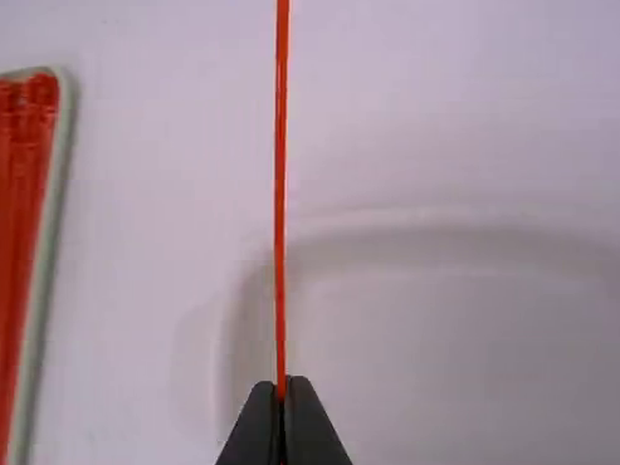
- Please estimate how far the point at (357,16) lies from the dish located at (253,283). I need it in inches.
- I'd say 6.5 inches.
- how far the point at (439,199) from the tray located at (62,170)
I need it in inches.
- Somewhere around 10.2 inches.
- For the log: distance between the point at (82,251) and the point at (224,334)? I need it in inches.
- Roughly 5.9 inches in a straight line.
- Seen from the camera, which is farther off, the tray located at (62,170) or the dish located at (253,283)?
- The farther one is the tray.
